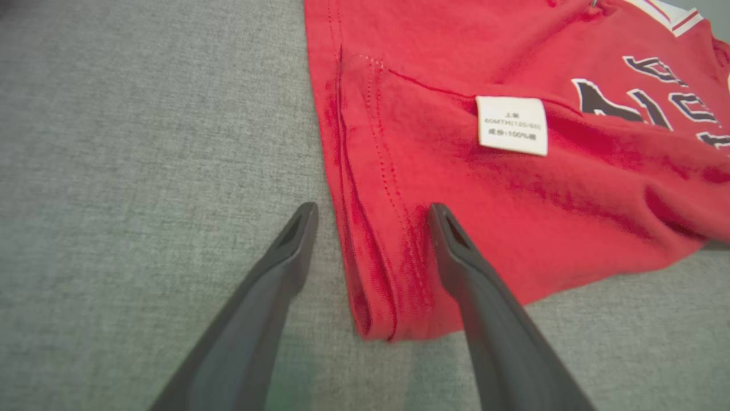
(1) please estimate depth for pixel x=254, y=105
Reply in plain English.
Solution: Pixel x=254, y=105 lies at roughly 11.3 cm from the camera.
(2) please estimate depth for pixel x=534, y=149
Reply in plain English.
Solution: Pixel x=534, y=149 lies at roughly 10.7 cm from the camera.
(3) please estimate depth for pixel x=65, y=246
Reply in plain English.
Solution: Pixel x=65, y=246 lies at roughly 8.1 cm from the camera.
